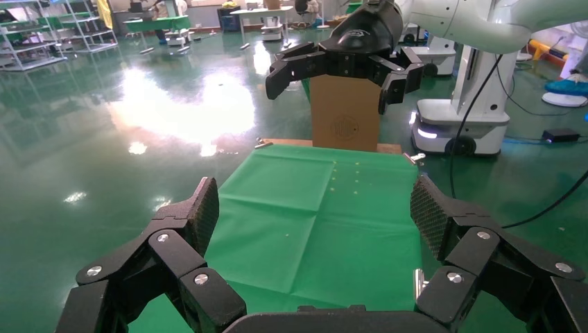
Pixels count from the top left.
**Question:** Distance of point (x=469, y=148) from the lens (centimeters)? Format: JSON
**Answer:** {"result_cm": 212.7}

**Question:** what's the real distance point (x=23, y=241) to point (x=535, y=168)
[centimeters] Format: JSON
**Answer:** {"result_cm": 317.2}

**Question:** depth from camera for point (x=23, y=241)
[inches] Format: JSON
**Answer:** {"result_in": 66.4}

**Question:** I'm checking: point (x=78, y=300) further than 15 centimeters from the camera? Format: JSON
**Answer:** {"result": false}

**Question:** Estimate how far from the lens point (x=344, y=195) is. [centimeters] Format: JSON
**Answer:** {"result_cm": 89.3}

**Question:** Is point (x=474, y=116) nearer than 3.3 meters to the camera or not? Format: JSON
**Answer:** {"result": true}

